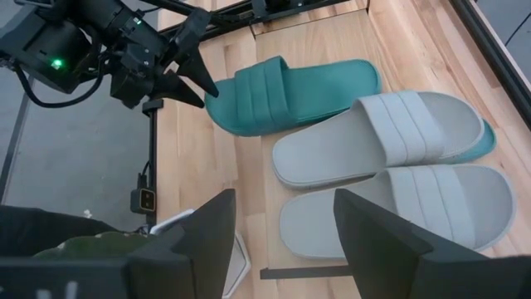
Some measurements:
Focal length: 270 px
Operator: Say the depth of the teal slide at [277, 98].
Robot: 0.364 m.
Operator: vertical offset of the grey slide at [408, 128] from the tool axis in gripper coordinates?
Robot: Down: 0.028 m.
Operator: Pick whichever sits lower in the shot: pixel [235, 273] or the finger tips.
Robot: Pixel [235, 273].
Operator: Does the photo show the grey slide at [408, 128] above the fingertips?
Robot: Yes.
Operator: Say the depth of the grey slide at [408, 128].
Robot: 0.309 m.
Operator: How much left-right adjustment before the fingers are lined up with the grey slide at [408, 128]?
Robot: Right: 0.157 m.
